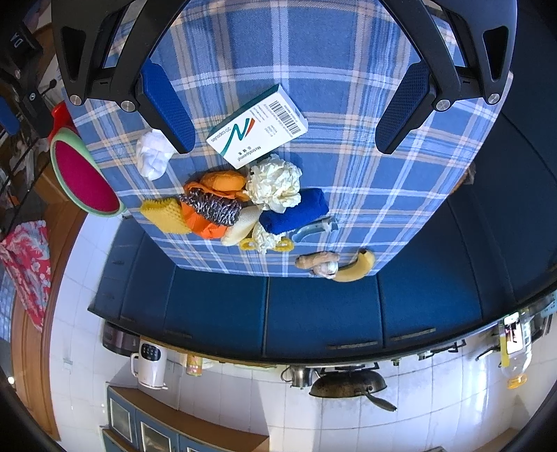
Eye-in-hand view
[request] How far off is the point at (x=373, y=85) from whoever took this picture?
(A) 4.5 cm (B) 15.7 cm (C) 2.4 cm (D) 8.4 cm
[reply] (B) 15.7 cm
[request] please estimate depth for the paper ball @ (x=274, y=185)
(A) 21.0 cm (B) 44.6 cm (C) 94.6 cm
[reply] (A) 21.0 cm
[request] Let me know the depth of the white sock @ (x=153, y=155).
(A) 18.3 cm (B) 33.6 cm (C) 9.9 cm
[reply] (A) 18.3 cm
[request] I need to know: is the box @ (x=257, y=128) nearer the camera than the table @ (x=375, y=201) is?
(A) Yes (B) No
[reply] (A) Yes
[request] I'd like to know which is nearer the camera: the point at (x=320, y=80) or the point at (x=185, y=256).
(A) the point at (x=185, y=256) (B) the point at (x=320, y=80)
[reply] (B) the point at (x=320, y=80)
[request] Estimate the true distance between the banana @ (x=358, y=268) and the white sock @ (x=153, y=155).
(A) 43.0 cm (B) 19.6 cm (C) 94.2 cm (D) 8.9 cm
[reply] (A) 43.0 cm
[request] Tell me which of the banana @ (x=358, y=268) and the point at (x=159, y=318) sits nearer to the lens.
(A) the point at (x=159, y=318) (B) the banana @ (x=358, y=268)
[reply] (B) the banana @ (x=358, y=268)
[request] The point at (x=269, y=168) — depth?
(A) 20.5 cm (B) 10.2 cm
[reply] (A) 20.5 cm
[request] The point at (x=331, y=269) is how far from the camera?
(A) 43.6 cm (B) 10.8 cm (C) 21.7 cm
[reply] (A) 43.6 cm
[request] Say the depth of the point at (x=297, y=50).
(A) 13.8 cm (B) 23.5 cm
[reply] (A) 13.8 cm
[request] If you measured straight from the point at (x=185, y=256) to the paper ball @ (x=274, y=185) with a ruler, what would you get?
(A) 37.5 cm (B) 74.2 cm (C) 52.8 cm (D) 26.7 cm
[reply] (A) 37.5 cm
